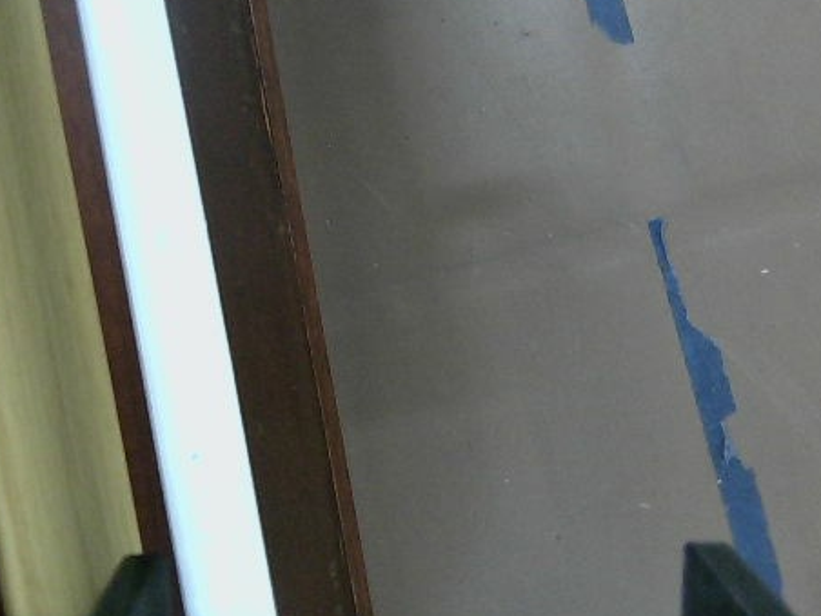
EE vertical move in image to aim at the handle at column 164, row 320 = up
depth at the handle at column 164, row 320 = 5 inches
